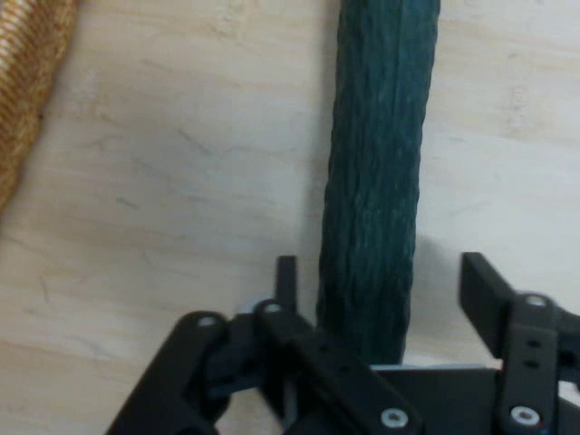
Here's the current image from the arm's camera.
Input: Estimate depth: the point at (267,240). (in metres)
Output: 0.235 metres
Input: The point at (322,415) vs the point at (84,308): is the first one farther from the camera? True or false?
Output: false
Input: What's the 3D distance the point at (267,240) to the point at (322,415)? (in metres)
Output: 0.134 metres
Input: Which object, the point at (410,395) or the point at (74,71), has more distance to the camera?
Output: the point at (74,71)
Input: At what distance from the camera does the point at (20,402) appear? (in metres)
Output: 0.226 metres
Input: camera to the point at (11,285) distance pls
(in metres)
Output: 0.232 metres
